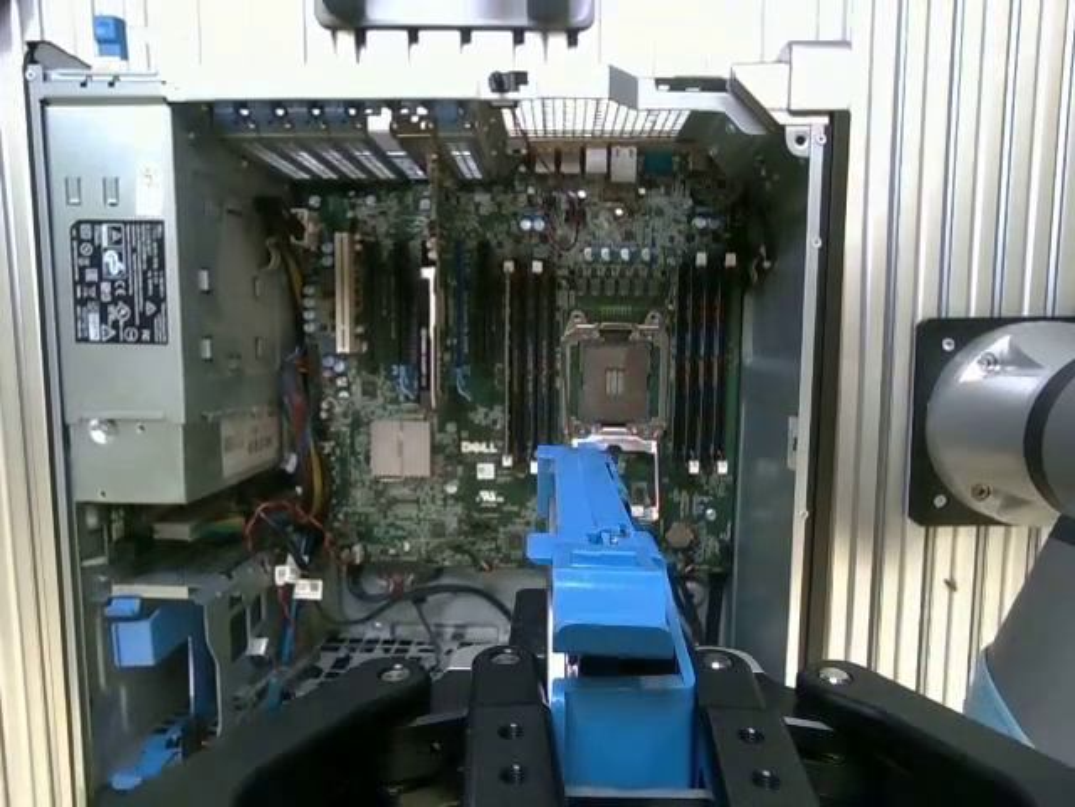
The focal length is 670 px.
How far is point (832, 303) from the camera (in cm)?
34.2
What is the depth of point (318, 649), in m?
0.505
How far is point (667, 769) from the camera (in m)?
0.104
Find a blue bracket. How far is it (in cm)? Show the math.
Location: (625, 727)
Edge pixels: (552, 626), (675, 607)
Span in the image = √((675 − 552)² + (626 − 607)²) = 124 px
Actual span ≈ 2.1 cm
Depth = focal length × actual span / span in the image = 670 × 2.1 / 124 = 11.3 cm
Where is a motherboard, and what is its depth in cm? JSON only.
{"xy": [487, 323], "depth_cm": 48.9}
